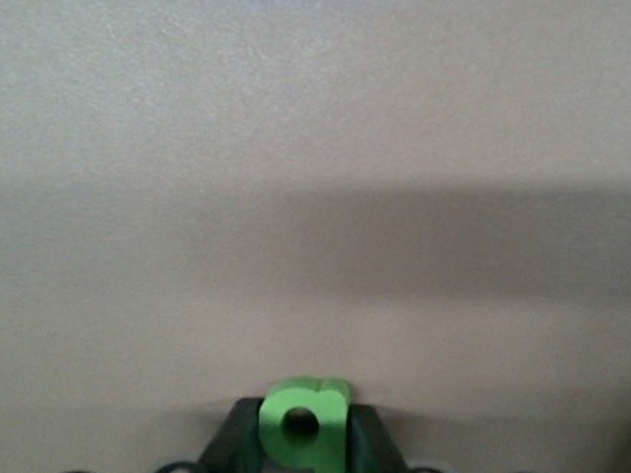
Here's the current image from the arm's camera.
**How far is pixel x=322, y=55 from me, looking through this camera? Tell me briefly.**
The distance from the camera to pixel x=322, y=55 is 13.9 centimeters.

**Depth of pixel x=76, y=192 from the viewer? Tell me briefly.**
Pixel x=76, y=192 has a depth from the camera of 15.2 centimeters.

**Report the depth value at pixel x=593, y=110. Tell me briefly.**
The camera is separated from pixel x=593, y=110 by 13.4 centimeters.

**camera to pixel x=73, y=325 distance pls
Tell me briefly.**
The distance between the lens and pixel x=73, y=325 is 15.9 centimeters.

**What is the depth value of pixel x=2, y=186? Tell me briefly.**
The image puts pixel x=2, y=186 at a depth of 15.5 centimeters.

